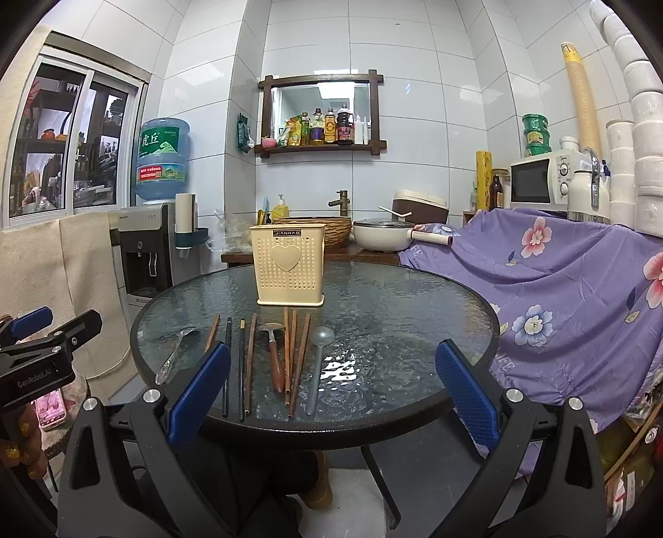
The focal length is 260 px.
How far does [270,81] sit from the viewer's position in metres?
1.284

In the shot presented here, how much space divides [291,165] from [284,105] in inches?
16.71

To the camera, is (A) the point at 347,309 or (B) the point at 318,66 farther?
(B) the point at 318,66

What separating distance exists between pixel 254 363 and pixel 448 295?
1.474 ft

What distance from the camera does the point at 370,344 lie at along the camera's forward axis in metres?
0.352

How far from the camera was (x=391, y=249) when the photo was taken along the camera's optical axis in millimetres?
1067

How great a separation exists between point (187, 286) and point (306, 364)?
48.1 cm

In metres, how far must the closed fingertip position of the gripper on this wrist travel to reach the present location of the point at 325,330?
0.246

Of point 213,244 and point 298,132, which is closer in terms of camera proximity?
point 213,244

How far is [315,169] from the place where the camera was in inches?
56.48

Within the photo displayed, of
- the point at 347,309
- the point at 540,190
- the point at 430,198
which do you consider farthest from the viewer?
the point at 430,198

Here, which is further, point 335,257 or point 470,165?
point 470,165

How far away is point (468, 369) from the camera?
82 mm

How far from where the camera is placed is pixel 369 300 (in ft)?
1.761

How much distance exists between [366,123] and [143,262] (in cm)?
139.3

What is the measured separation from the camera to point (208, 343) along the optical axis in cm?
33.1

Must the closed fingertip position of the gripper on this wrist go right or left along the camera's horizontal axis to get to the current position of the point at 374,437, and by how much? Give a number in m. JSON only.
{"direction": "right", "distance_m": 0.040}

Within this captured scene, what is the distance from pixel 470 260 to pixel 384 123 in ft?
3.221

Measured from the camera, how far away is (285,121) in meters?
1.387

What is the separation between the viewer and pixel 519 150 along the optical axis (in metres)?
0.960

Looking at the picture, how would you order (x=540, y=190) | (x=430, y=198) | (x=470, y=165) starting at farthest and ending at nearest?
1. (x=470, y=165)
2. (x=430, y=198)
3. (x=540, y=190)

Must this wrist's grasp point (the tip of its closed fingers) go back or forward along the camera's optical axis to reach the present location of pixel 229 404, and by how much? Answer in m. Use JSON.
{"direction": "forward", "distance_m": 0.088}

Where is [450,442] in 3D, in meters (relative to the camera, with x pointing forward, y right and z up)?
(0.712, 0.447, -0.660)

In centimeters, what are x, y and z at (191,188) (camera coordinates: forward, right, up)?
(110.8, -70.3, 39.4)

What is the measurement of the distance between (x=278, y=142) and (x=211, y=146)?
1.372 ft

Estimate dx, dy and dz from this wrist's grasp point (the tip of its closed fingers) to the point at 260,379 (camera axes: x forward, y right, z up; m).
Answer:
(0.136, -0.082, -0.093)

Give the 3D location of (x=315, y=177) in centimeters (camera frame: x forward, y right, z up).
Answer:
(144.6, -9.4, 53.1)
